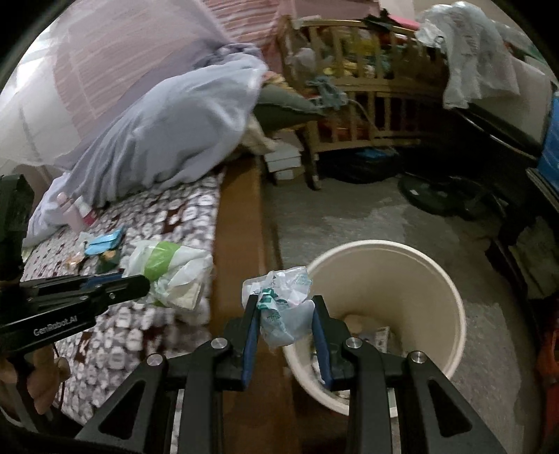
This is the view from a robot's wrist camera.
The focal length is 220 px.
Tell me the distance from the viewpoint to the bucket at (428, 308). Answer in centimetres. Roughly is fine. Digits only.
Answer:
30
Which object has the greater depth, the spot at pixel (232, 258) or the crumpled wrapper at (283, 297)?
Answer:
spot at pixel (232, 258)
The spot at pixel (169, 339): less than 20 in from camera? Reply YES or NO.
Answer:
YES
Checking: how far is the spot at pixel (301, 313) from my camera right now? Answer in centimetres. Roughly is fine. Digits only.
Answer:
11
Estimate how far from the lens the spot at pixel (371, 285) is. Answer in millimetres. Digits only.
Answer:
386
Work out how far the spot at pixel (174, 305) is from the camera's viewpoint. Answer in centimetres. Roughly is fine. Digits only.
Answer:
15
